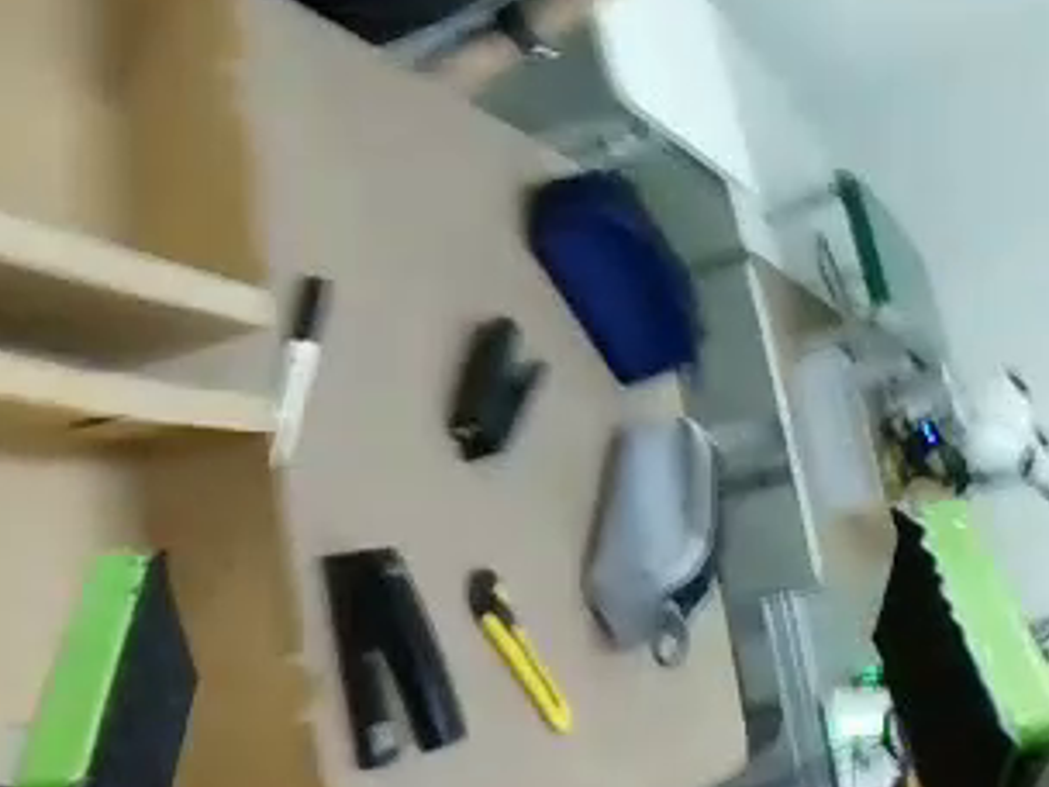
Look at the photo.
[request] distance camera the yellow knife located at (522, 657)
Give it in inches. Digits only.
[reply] 32.2
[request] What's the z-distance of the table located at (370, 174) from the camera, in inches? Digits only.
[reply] 33.0
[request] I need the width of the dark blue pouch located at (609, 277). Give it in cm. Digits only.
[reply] 10.9
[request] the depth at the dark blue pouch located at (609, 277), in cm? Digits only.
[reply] 107.3
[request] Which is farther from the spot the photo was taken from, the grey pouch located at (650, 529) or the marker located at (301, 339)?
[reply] grey pouch
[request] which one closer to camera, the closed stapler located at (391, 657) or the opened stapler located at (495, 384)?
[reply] closed stapler
